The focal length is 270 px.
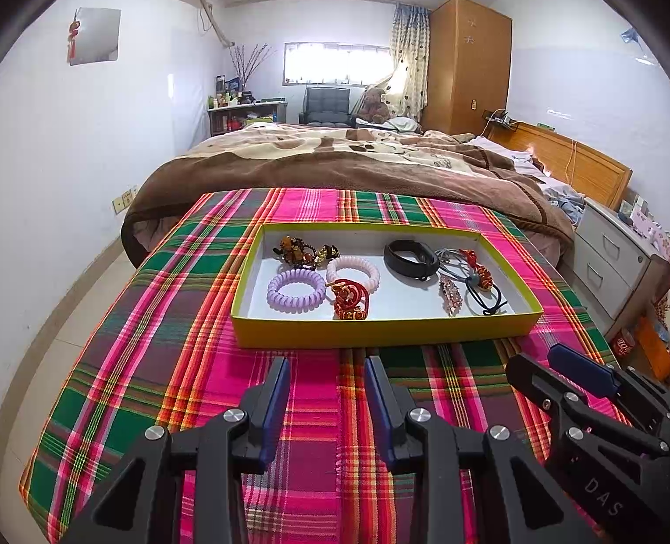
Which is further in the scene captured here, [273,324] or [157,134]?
[157,134]

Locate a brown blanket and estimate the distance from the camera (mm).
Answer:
(354,162), 886 mm

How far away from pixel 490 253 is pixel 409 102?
2864 mm

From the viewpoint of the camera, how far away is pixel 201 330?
0.207 metres

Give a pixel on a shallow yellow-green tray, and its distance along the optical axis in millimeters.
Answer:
(385, 327), 189 millimeters

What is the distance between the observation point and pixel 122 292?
9.35 inches

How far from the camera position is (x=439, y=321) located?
0.190 m

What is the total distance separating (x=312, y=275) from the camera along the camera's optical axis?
26.3cm

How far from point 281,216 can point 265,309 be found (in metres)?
0.197

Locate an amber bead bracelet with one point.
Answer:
(304, 252)

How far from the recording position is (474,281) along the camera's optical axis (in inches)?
10.59

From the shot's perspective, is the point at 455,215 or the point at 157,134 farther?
the point at 157,134

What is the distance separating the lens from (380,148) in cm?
110.4

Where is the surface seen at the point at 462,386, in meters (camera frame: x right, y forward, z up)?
(0.099, 0.178, -0.087)

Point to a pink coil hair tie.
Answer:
(353, 275)

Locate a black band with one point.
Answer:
(411,259)

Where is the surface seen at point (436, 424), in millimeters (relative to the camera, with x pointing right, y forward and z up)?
(31, 68, -45)

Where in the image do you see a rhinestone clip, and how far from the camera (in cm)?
(450, 294), 25.7 cm

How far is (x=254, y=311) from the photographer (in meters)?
0.230

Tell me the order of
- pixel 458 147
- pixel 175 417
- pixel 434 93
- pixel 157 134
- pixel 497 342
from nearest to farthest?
1. pixel 175 417
2. pixel 497 342
3. pixel 458 147
4. pixel 157 134
5. pixel 434 93

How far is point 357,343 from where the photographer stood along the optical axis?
20.0 cm

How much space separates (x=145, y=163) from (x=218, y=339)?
1.875m

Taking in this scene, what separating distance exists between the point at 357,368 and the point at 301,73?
317.4 centimetres
